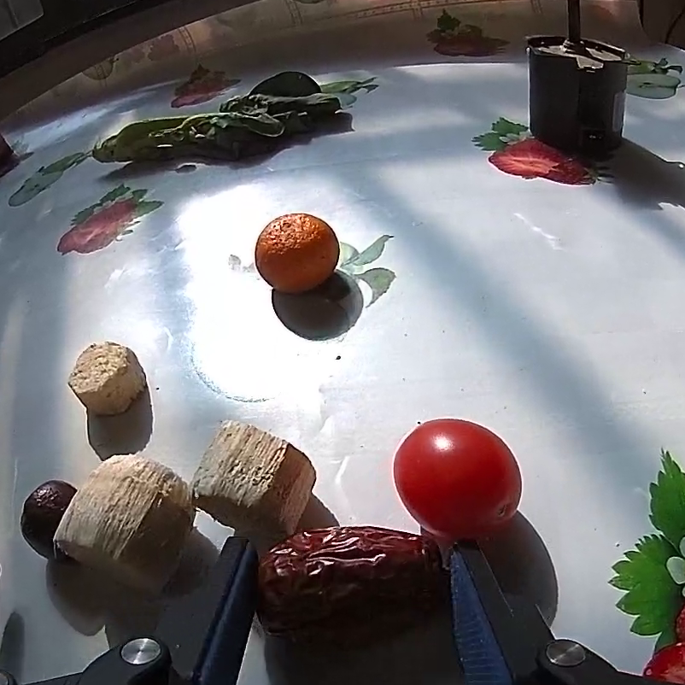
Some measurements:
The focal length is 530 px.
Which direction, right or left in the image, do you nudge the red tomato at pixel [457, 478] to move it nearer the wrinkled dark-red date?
Left.
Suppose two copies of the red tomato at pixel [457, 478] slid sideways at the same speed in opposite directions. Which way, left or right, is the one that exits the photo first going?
Right.
